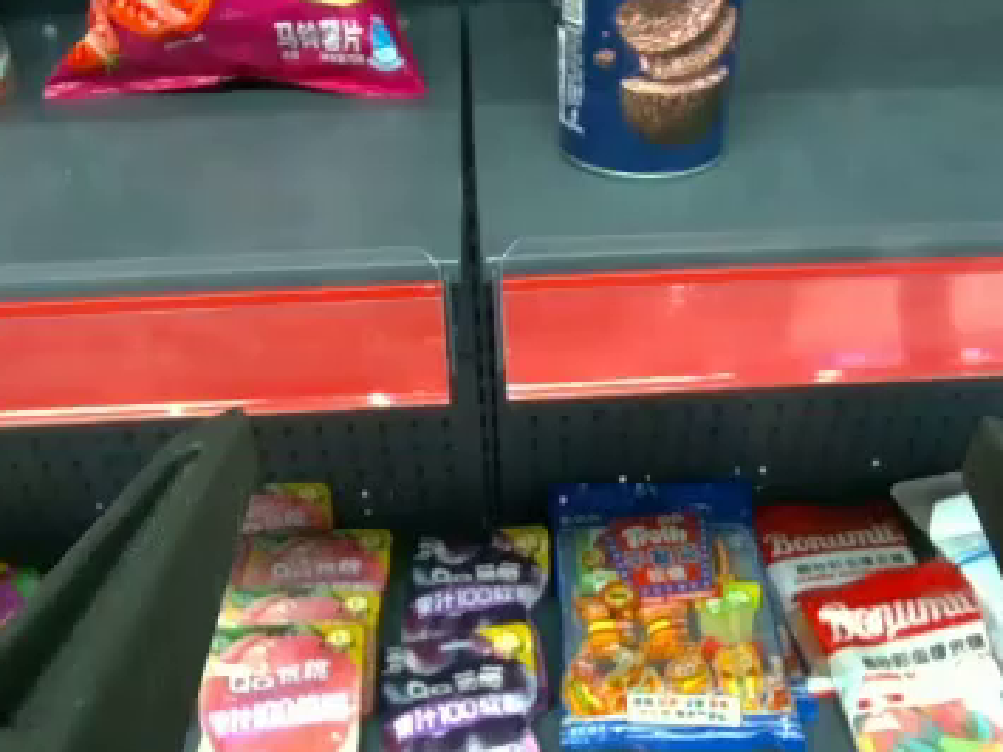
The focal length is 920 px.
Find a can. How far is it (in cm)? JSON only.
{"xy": [651, 15], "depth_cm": 29.9}
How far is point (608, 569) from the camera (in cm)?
68.1
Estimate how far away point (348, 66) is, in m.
0.40
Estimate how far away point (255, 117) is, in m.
0.38
